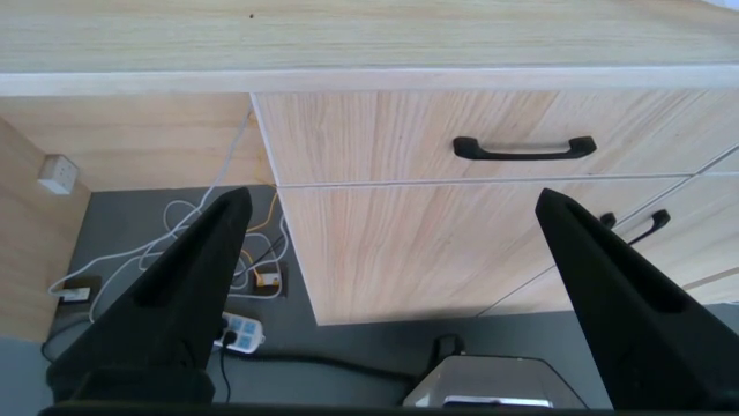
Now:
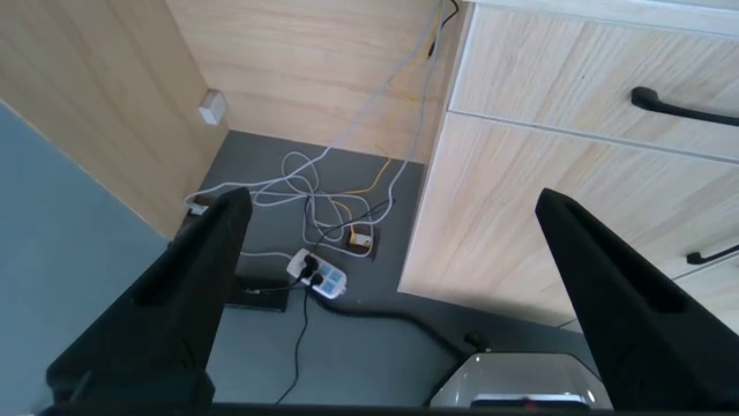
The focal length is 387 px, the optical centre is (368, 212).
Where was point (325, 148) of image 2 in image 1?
[207, 189]
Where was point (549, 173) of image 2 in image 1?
[409, 216]
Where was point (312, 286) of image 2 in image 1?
[226, 345]
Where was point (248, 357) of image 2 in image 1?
out of view
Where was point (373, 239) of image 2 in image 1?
[281, 275]
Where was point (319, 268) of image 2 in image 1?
[229, 324]
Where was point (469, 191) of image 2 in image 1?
[339, 243]
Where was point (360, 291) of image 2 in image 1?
[280, 336]
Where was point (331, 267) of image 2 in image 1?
[243, 319]
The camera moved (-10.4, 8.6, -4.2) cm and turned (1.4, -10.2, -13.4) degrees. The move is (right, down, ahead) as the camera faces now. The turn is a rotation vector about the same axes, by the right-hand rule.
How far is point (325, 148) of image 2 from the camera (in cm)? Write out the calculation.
Match in image 1: (207, 189)
Lens distortion: small
Corrected for the turn = (207, 189) rotated by (-1.4, 10.2, 13.4) degrees = (291, 172)
Shift in x = 291 - 325 = -34 px
Pixels from centre = 291 - 368 = -77 px
Depth = (focal length * move right - pixels from centre * move ahead) / shift = (387 * (-10.4) - (-77) * (-4.2)) / (-34) = (-4024.8 - 323.4) / (-34) = -4348.2 / (-34) = 127.9 cm
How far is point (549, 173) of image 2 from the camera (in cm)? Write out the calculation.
Match in image 1: (409, 216)
Lens distortion: small
Corrected for the turn = (409, 216) rotated by (-1.4, 10.2, 13.4) degrees = (477, 244)
Shift in x = 477 - 549 = -72 px
Pixels from centre = 477 - 368 = 109 px
Depth = (focal length * move right - pixels from centre * move ahead) / shift = (387 * (-10.4) - 109 * (-4.2)) / (-72) = (-4024.8 - (-457.8)) / (-72) = -3567 / (-72) = 49.5 cm
